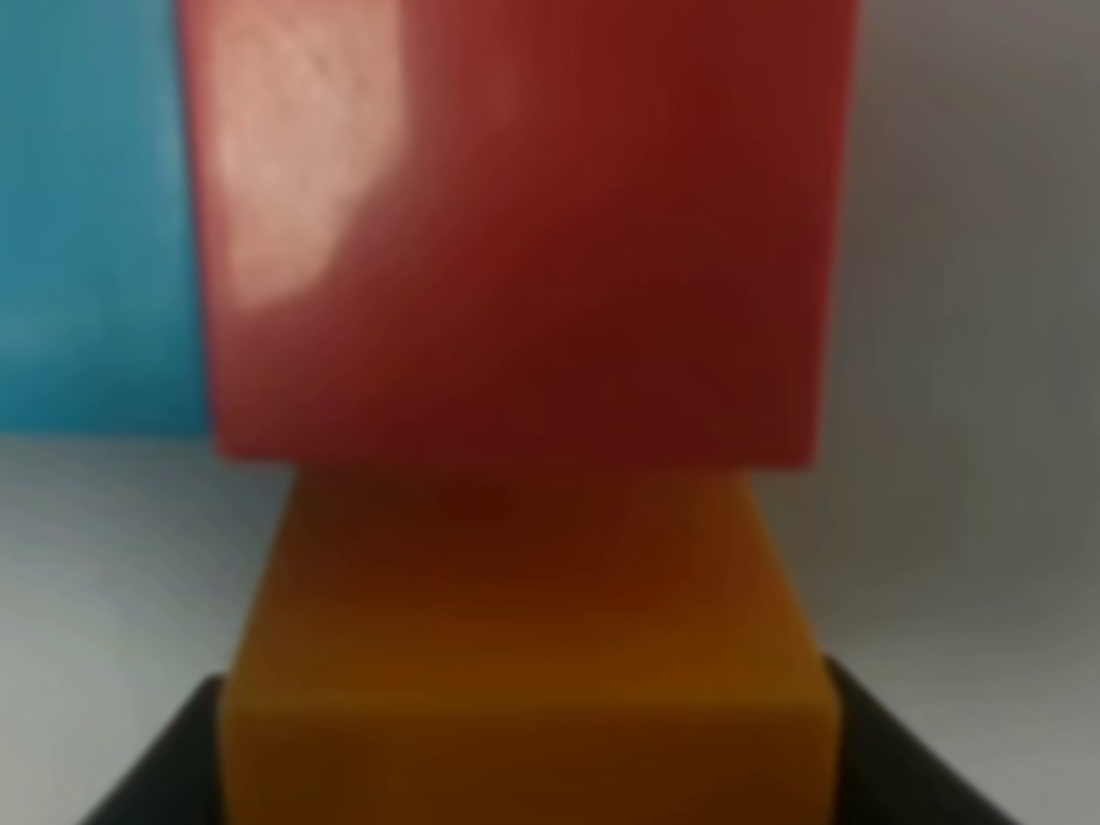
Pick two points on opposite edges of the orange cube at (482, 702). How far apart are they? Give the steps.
Actual size ≈ 4.5 cm
Edge pixels: (224, 702), (836, 702)
Size in the image = 836 − 224 = 612 px
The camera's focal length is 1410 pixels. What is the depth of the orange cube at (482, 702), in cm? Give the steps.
Depth = focal length × actual size / size in the image = 1410 × 4.5 / 612 = 10.4 cm
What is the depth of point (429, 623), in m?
0.11
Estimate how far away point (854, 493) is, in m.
0.15
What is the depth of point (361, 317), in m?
0.09
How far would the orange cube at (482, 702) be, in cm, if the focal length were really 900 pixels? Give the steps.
Depth = focal length × actual size / size in the image = 900 × 4.5 / 612 = 6.6 cm
